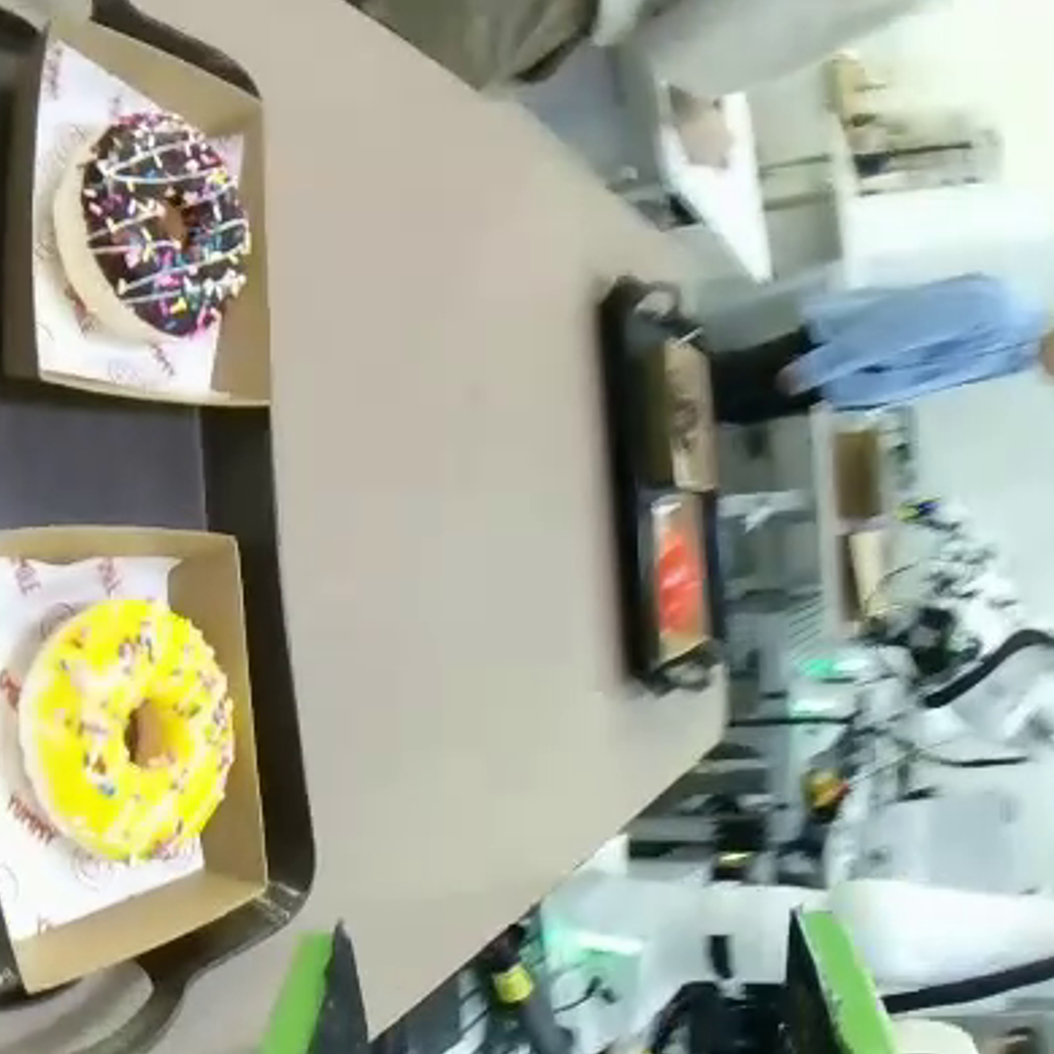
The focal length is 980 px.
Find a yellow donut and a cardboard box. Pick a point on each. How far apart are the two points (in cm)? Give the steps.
Yellow donut: at (125, 704), depth ≈ 31.2 cm
Cardboard box: at (679, 377), depth ≈ 97.5 cm
Difference in the image plane ≈ 38.2 cm
Depth difference = 97.5 - 31.2 = 66.3 cm
Distance = √(difference in the image plane² + depth difference²) = √(38.2² + 66.3²) = 76.5 cm
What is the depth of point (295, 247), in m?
0.476
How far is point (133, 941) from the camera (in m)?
0.313
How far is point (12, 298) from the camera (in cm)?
28.3
